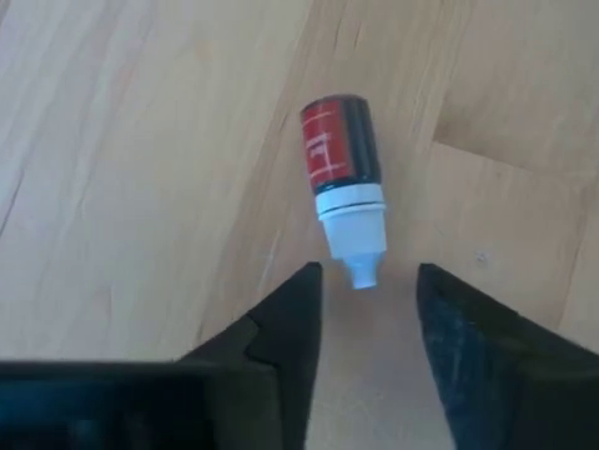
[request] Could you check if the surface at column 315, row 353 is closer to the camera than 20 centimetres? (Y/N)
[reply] Y
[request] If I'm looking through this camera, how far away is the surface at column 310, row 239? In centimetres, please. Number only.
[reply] 11.7
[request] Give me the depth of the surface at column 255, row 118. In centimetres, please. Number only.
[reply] 12.5
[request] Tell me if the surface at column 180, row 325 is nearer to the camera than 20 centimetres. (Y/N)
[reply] Y
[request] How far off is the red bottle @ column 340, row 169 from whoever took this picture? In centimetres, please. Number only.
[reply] 9.8
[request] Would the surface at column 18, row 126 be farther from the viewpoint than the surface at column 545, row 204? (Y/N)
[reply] Y
